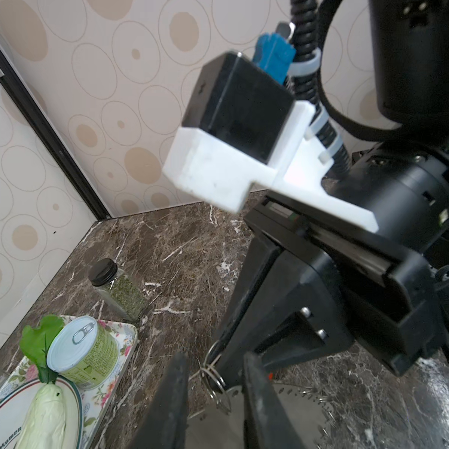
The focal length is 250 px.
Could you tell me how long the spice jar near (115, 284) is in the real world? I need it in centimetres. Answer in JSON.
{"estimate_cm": 10.8}
